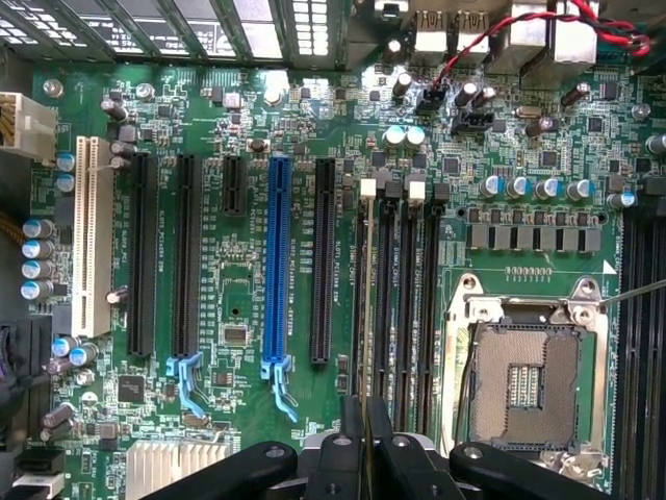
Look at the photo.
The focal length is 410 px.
- the square metal-framed processor socket @ 524,384 depth (from camera): 0.19 metres
- the ribbed silver heat sink @ 178,459 depth (from camera): 0.18 metres
- the ram @ 365,313 depth (from camera): 0.19 metres
- the matt green circuit board @ 238,282 depth (from camera): 0.19 metres
- pixel 24,336 depth (from camera): 0.17 metres
- pixel 105,50 depth (from camera): 0.18 metres
- pixel 573,473 depth (from camera): 0.19 metres
- pixel 59,299 depth estimate: 0.19 metres
